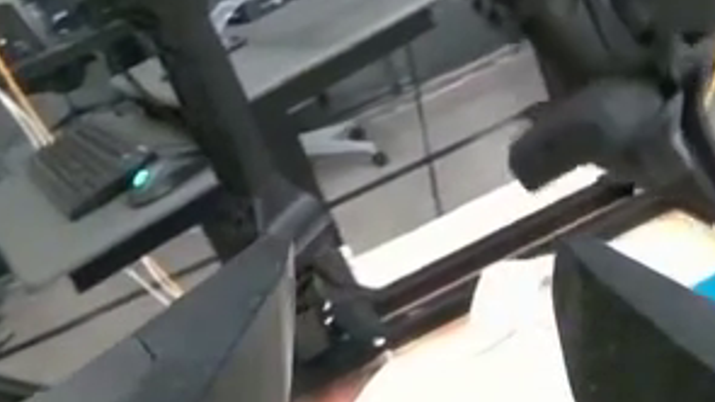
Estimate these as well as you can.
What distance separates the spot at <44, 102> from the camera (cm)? About 347.7 cm
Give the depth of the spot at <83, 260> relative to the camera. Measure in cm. About 103.2 cm
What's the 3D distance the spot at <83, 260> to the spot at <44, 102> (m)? About 2.706 m
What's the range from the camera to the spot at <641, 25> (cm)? About 37.6 cm
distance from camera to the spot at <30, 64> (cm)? About 342.0 cm
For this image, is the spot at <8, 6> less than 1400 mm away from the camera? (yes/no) No
